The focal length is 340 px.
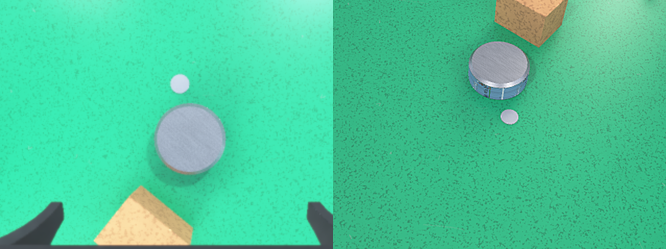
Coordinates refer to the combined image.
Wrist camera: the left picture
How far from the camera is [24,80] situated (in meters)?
0.456

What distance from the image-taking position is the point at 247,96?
0.419 m

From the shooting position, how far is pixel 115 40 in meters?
0.439

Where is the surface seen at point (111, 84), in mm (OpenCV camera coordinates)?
(-70, -51, 441)

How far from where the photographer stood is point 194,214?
1.408 feet

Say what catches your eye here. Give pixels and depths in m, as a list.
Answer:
- coin (180, 83): 0.427 m
- box (145, 223): 0.373 m
- can (189, 139): 0.394 m

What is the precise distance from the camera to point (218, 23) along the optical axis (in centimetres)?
42.2

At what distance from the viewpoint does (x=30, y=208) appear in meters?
0.457

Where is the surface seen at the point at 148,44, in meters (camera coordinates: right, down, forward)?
(-0.022, -0.103, 0.434)

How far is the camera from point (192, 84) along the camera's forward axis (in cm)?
42.7

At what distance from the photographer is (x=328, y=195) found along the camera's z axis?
0.407 meters
